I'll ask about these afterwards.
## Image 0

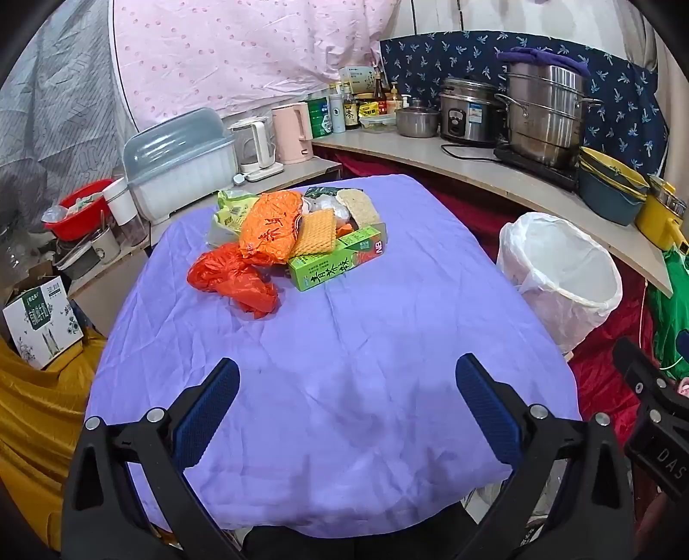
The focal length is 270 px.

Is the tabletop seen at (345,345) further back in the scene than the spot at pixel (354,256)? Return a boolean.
false
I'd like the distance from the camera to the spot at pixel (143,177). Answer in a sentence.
Along the camera's viewing axis, the spot at pixel (143,177) is 58.1 cm out.
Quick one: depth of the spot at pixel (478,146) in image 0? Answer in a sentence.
The camera is separated from the spot at pixel (478,146) in image 0 by 80.5 cm.
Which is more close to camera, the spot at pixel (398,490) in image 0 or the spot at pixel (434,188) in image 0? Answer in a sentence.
Of the spot at pixel (398,490) in image 0 and the spot at pixel (434,188) in image 0, the camera is closer to the spot at pixel (398,490) in image 0.
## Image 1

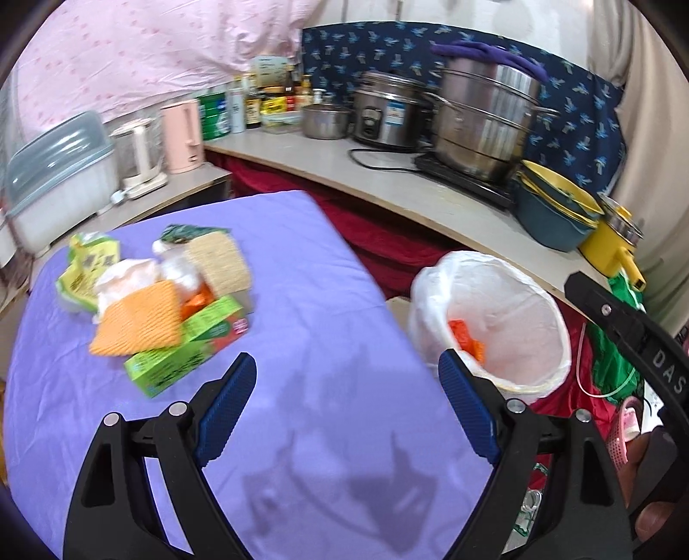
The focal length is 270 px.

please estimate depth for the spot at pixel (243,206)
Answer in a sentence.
The camera sees the spot at pixel (243,206) at a depth of 50.1 cm.
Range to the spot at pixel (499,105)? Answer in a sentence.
Measured from the camera, the spot at pixel (499,105) is 42.4 cm away.
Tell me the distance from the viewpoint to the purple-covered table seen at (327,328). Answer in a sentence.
The purple-covered table seen at (327,328) has a depth from the camera of 31.5 cm.
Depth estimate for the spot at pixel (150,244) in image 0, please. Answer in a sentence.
The spot at pixel (150,244) in image 0 is at a depth of 62.1 cm.
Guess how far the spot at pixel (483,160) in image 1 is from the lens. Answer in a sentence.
The depth of the spot at pixel (483,160) in image 1 is 53.4 cm.
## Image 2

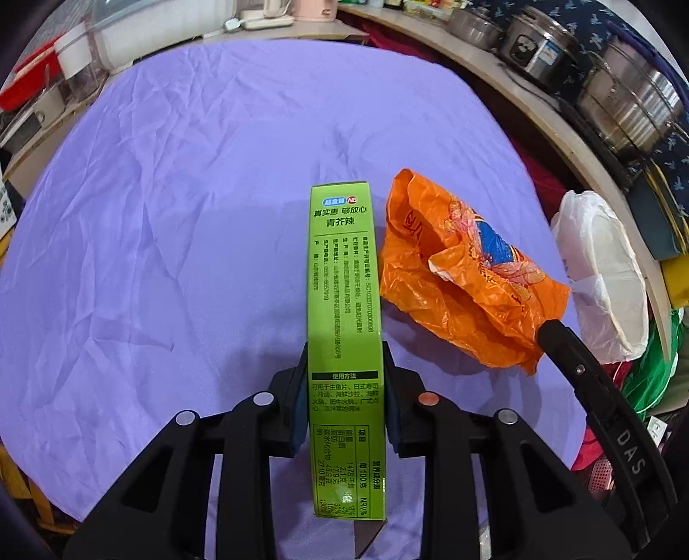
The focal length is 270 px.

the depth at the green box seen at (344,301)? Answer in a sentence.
The distance between the lens and the green box seen at (344,301) is 9.9 cm.
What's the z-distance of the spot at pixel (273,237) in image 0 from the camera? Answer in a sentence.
The camera depth at the spot at pixel (273,237) in image 0 is 34.7 cm.
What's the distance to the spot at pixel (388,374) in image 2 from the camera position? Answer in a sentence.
The spot at pixel (388,374) in image 2 appears at a camera distance of 9.0 cm.
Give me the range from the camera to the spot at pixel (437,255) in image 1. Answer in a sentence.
The spot at pixel (437,255) in image 1 lies at roughly 55.0 cm from the camera.
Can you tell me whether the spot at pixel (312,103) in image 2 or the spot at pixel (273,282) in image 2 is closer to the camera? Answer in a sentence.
Comparing the spot at pixel (312,103) in image 2 and the spot at pixel (273,282) in image 2, the smaller distance from the camera belongs to the spot at pixel (273,282) in image 2.
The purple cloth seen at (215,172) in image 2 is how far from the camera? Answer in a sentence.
The purple cloth seen at (215,172) in image 2 lies at roughly 17.9 cm from the camera.
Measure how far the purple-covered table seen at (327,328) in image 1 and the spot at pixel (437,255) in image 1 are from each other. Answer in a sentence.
The 3D distance between the purple-covered table seen at (327,328) in image 1 and the spot at pixel (437,255) in image 1 comes to 34.0 cm.
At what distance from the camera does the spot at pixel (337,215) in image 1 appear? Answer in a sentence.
The spot at pixel (337,215) in image 1 lies at roughly 67.0 cm from the camera.
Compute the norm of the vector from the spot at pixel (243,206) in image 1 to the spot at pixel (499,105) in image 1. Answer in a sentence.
The direct distance between the spot at pixel (243,206) in image 1 and the spot at pixel (499,105) in image 1 works out to 60.8 cm.
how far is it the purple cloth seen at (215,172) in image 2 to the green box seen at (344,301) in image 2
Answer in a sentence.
Measured point to point, the purple cloth seen at (215,172) in image 2 and the green box seen at (344,301) in image 2 are 16.0 cm apart.
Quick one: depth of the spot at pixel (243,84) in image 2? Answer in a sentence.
The spot at pixel (243,84) in image 2 is at a depth of 24.0 cm.
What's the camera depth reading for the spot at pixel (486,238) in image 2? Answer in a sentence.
The z-distance from the camera to the spot at pixel (486,238) in image 2 is 14.5 cm.
